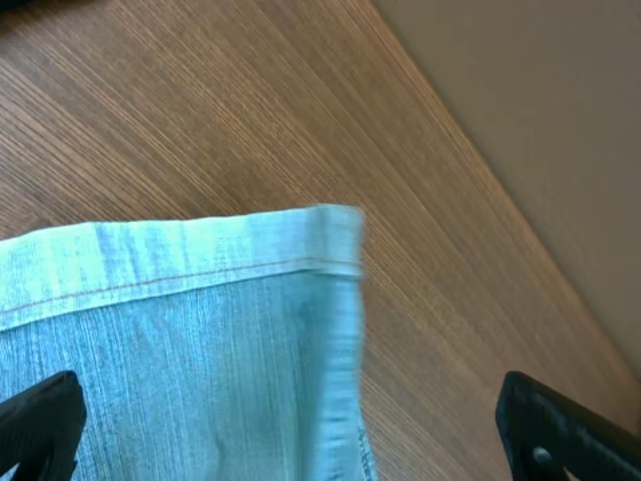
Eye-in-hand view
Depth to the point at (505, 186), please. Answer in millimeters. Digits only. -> 419
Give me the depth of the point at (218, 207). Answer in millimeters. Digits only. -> 240
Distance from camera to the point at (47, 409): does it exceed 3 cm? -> yes
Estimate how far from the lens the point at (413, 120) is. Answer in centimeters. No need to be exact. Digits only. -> 36
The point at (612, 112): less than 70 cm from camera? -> yes
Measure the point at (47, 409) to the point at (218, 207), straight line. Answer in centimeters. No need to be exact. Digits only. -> 17
